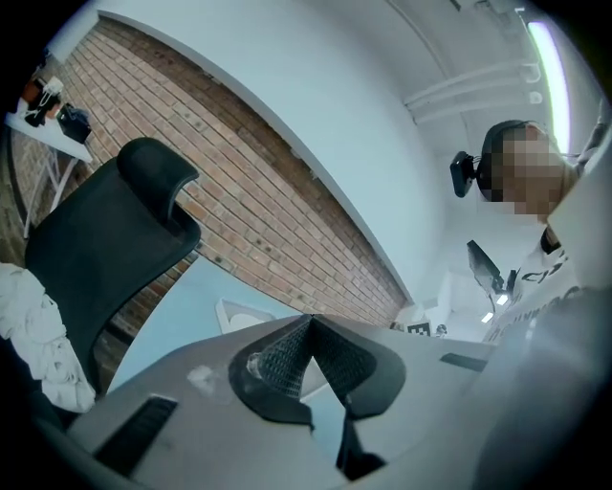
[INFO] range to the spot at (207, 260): 565 mm.
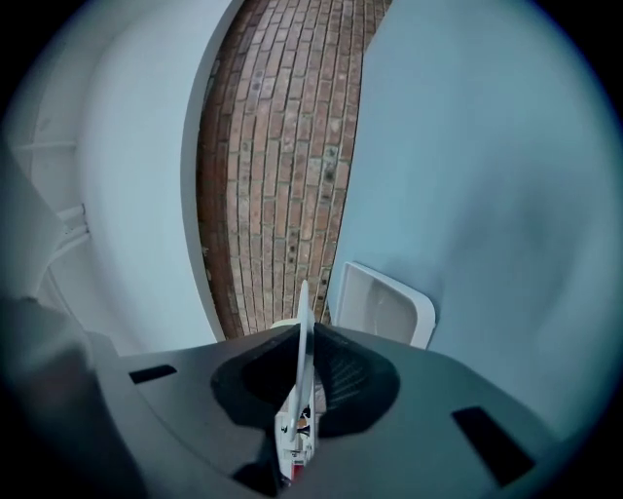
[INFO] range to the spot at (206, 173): 544 mm.
